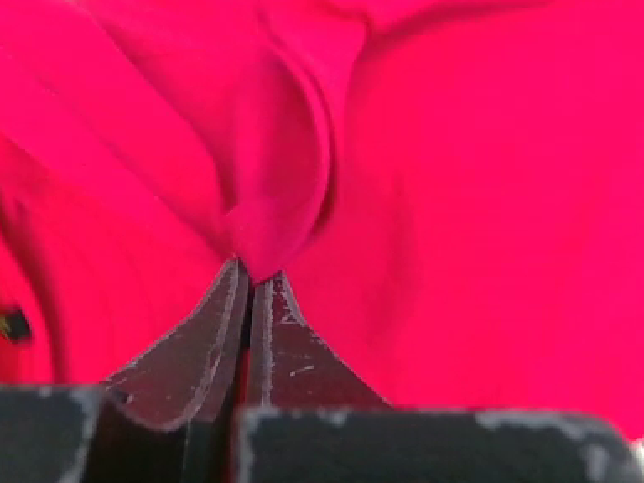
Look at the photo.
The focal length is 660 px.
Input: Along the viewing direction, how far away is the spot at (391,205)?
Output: About 0.33 m.
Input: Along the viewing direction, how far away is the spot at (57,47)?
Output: About 0.24 m.
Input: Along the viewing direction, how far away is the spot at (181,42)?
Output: About 0.28 m.
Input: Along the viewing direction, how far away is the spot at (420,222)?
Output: About 0.34 m.
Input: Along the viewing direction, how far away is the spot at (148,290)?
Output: About 0.29 m.
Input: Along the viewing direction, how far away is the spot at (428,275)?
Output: About 0.34 m.
